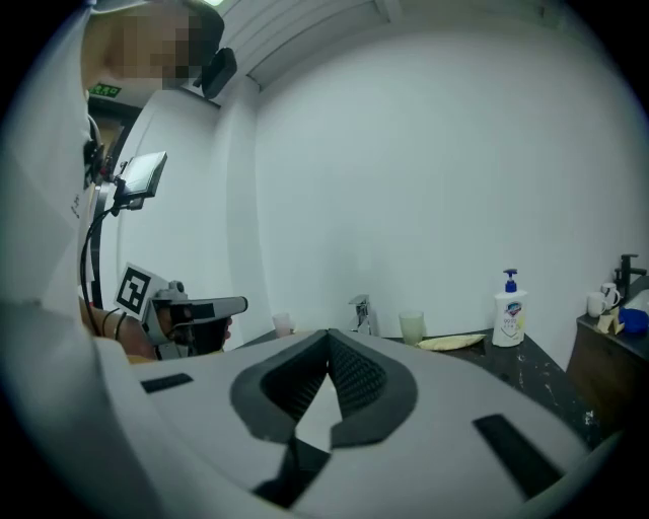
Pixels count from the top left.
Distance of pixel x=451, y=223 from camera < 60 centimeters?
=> Yep
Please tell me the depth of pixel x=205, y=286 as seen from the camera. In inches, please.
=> 31.3
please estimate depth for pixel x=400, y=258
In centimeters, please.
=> 49.7
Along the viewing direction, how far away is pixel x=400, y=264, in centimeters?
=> 49.7
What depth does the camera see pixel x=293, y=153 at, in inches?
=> 27.9
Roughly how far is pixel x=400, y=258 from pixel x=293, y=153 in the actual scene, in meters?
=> 0.729
